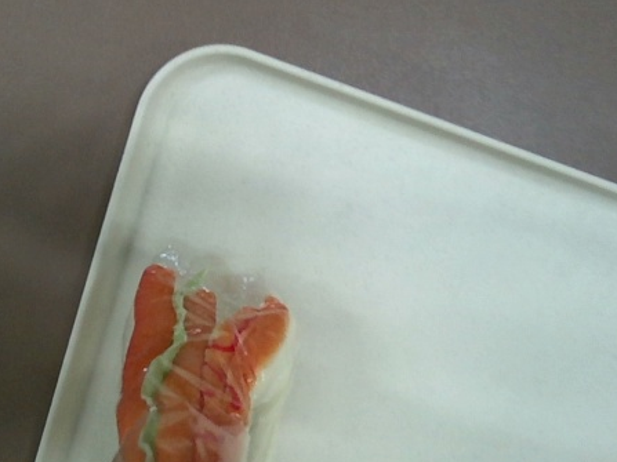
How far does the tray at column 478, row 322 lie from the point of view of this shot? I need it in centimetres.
23.4 cm.

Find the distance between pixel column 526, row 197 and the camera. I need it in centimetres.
22.8 cm.

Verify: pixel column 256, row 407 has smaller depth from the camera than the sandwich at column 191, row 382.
No.

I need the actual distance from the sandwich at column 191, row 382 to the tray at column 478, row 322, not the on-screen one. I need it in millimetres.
145 mm.

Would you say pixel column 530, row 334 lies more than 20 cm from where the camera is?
Yes.

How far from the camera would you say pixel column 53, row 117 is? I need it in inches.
8.4 in.

